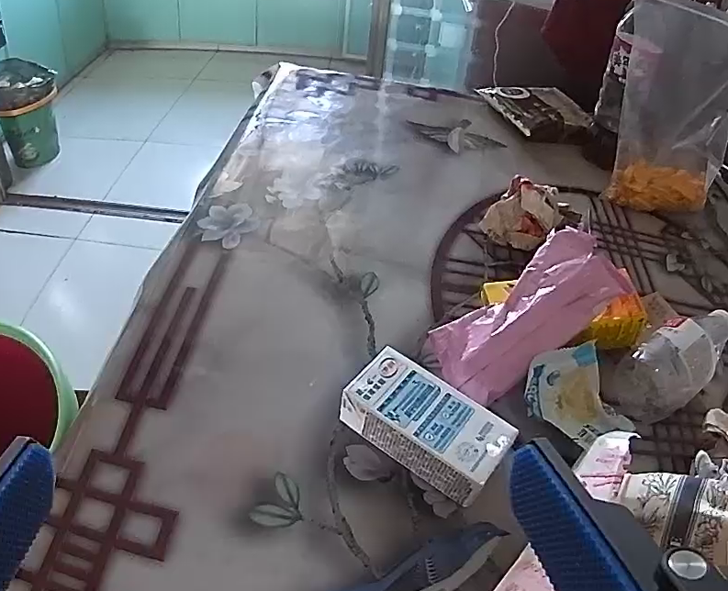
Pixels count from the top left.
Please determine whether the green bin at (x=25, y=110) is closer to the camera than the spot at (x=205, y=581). No.
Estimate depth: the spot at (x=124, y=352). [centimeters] 40.7 cm, roughly.
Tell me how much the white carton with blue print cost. I can't tell the carton's price from the photo.
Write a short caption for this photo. Packaging and wrappers clutter a flower-patterned table in front of a two-fingered blue gripper.
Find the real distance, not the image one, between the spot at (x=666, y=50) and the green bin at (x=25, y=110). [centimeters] Around 190.5 cm, point to point.
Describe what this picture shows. A table with a floral and bird design is littered with a white carton, a crumpled pink wrapper, a clear plastic bottle and other packaging, with blue gripper fingers at the bottom edges and a tiled floor with a green bin behind.
